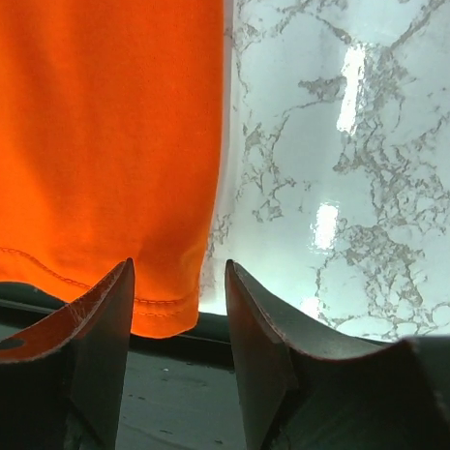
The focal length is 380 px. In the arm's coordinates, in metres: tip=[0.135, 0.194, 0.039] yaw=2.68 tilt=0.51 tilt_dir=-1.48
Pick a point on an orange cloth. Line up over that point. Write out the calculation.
Orange cloth: at (47, 116)
Going straight down, the gripper lands at: (187, 255)
Gap right in the picture ≈ -0.058 m
Gap up in the picture ≈ 0.055 m
Picture right, in the arm's axes = (cos(yaw), sin(yaw)) = (cos(2.68), sin(2.68)) = (-0.895, 0.445)
Picture up, in the arm's axes = (-sin(yaw), cos(yaw)) = (-0.445, -0.895)
Move = gap right × picture right + gap up × picture up = -0.058 × (-0.895, 0.445) + 0.055 × (-0.445, -0.895) = (0.027, -0.075) m
New position = tip + move = (0.135, 0.194) + (0.027, -0.075) = (0.162, 0.119) m
Length of the move = √(0.027² + (-0.075)²) = 0.080 m
Lined up before moving (within 0.02 m)? 0.080 ≥ 0.02, so no
